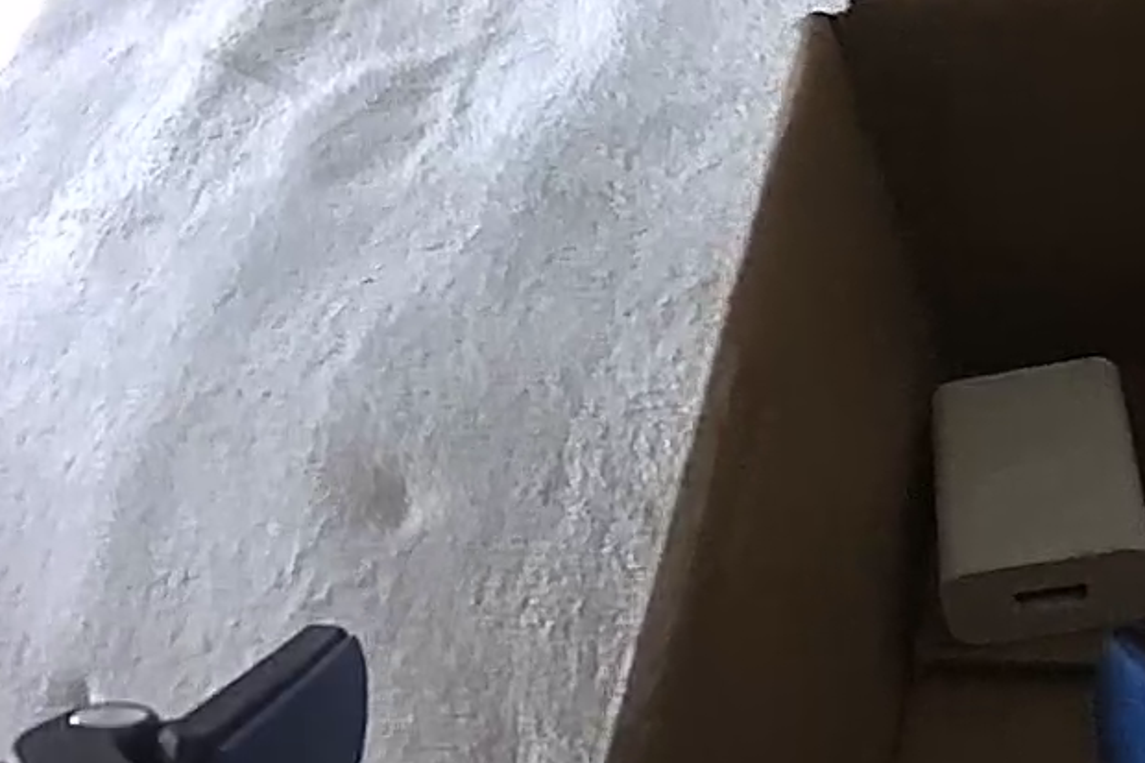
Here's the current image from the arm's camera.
In reality, the white charger @ (x=1044, y=525) is 3.4 centimeters wide.
From the brown cardboard box @ (x=1012, y=167) to the white charger @ (x=1044, y=525) it is 6.1 centimeters.
